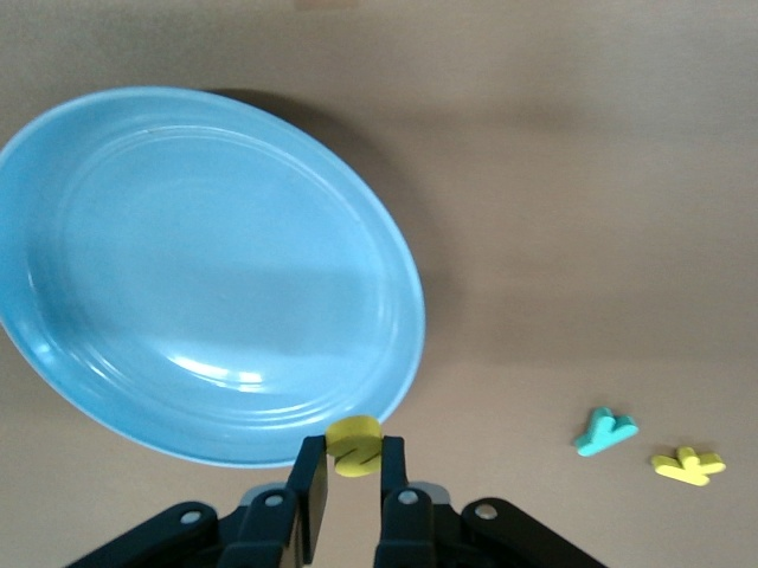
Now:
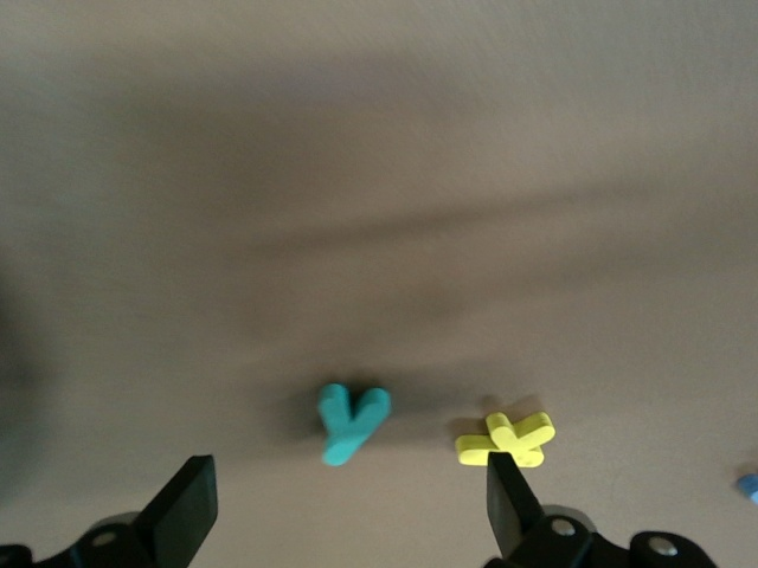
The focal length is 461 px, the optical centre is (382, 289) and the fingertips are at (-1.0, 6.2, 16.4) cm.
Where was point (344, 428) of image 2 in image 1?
[603, 436]
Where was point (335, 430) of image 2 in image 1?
[597, 435]
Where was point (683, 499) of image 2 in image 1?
out of view
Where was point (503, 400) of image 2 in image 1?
[695, 439]
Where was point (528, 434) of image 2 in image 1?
[707, 465]
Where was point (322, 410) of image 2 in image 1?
[597, 422]
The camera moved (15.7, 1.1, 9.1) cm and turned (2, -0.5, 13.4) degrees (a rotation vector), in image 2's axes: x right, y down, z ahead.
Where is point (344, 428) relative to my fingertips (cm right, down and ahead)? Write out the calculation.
Match in image 1: (603, 436)
Lens distortion: small
With the camera's turn undone = (603, 436) rotated by (-2, 0.5, -13.4) degrees = (641, 398)
Parallax in x = 641 - 344 = 297 px
Pixels from centre = 641 - 382 = 259 px
Depth = (focal length × move right - pixels from centre × move ahead) / parallax = (461 × 15.7 - 259 × 9.1) / 297 = (7237.7 - 2356.9) / 297 = 4880.8 / 297 = 16.4 cm
Right of the camera = (x - centre x) × depth / focal length = (344 - 382) × 16.4 / 461 = -1.4 cm
Down from the camera = (y - centre y) × depth / focal length = (428 - 289) × 16.4 / 461 = 4.9 cm
Offset = (right, down, depth) - fingertips = (-1.4, 4.9, 16.4) - (-1.0, 6.2, 16.4) = (-0.4, -1.3, 0.0) cm
Is that point where the fingertips would close? maybe
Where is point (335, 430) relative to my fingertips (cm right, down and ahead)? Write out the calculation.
Match in image 1: (597, 435)
Lens distortion: small
With the camera's turn undone = (597, 435) rotated by (-2, 0.5, -13.4) degrees = (634, 398)
Parallax in x = 634 - 335 = 299 px
Pixels from centre = 634 - 382 = 252 px
Depth = (focal length × move right - pixels from centre × move ahead) / parallax = (461 × 15.7 - 252 × 9.1) / 299 = (7237.7 - 2293.2) / 299 = 4944.5 / 299 = 16.5 cm
Right of the camera = (x - centre x) × depth / focal length = (335 - 382) × 16.5 / 461 = -1.7 cm
Down from the camera = (y - centre y) × depth / focal length = (430 - 289) × 16.5 / 461 = 5.0 cm
Offset = (right, down, depth) - fingertips = (-1.7, 5.0, 16.5) - (-1.0, 6.2, 16.4) = (-0.7, -1.2, 0.1) cm
Is that point where the fingertips would close? maybe
